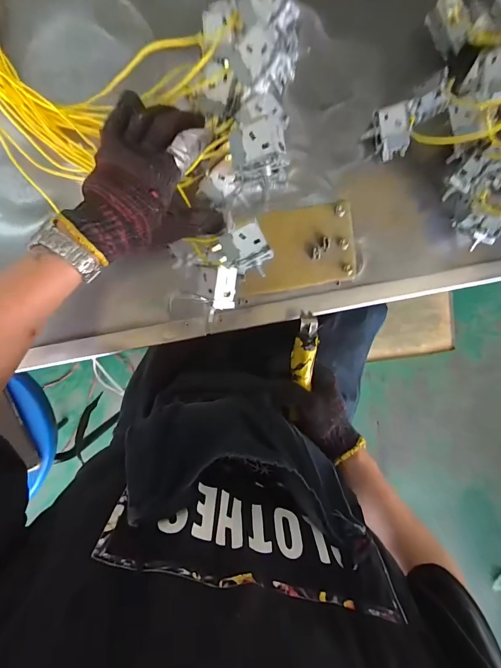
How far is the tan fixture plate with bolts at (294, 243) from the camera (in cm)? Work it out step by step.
Edge pixels: (238, 283), (357, 263)
Real size ≈ 15.2 cm
Apparent size = √((357 − 238)² + (283 − 263)²) = 121 px
Focal length ≈ 340 px
Distance = focal length × real size ÷ apparent size = 340 × 15.2 ÷ 121 = 42.7 cm
